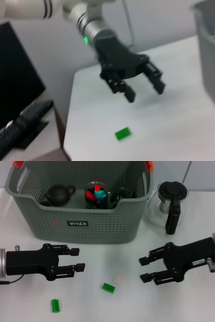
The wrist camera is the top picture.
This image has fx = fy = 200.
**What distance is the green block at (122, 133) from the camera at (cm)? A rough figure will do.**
~41 centimeters

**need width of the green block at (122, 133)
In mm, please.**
~18 millimeters

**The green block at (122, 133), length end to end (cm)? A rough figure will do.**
~3 centimeters

